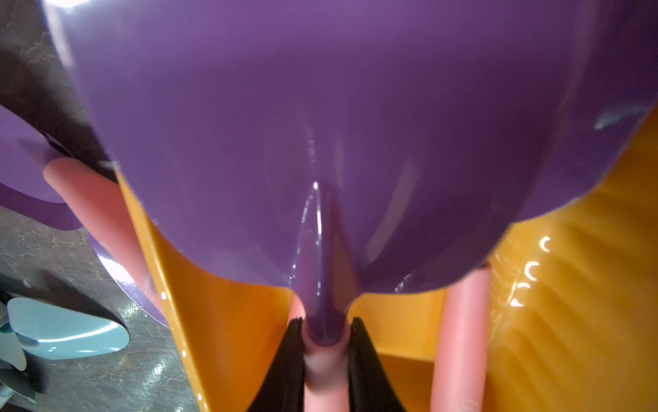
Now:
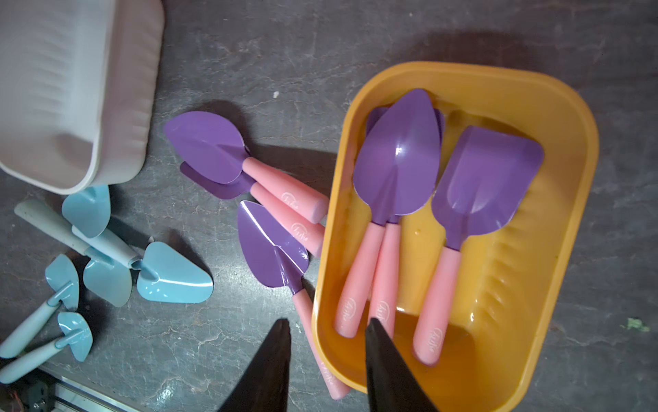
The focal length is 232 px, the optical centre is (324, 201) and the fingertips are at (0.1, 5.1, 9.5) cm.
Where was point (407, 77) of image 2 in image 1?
out of view
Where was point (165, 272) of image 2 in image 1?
[46, 333]
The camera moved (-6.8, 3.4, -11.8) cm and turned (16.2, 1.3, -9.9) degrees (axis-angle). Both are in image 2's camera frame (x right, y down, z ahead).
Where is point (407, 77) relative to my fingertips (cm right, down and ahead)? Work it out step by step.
Same point in image 1: out of view, so can't triangulate
Depth by eye ≈ 17.2 cm
Right of the camera ≈ 6.2 cm
Down from the camera ≈ -8.6 cm
Offset = (right, down, depth) − fingertips = (6.2, -8.6, 17.2) − (0.1, 5.1, 9.5) = (6.1, -13.7, 7.7) cm
Between the fingers? no
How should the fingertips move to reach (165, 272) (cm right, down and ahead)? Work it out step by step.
Same point in image 1: (46, 333)
Lens distortion: small
Corrected for the turn = (46, 333) rotated by (-16.2, -1.3, 9.9) degrees = (-58, 376)
Disparity in x = -58 − 165 = -223 px
Pixels from centre = -58 − 324 = -382 px
Depth = (focal length × move right − pixels from centre × move ahead) / disparity = (232 × (-6.8) − (-382) × (-11.8)) / (-223) = (-1577.6 − 4507.6) / (-223) = -6085.2 / (-223) = 27.3 cm
Right of the camera ≈ -18.9 cm
Down from the camera ≈ 7.8 cm
Offset = (right, down, depth) − fingertips = (-18.9, 7.8, 27.3) − (0.1, 5.1, 9.5) = (-19.0, 2.7, 17.8) cm
Between the fingers? no
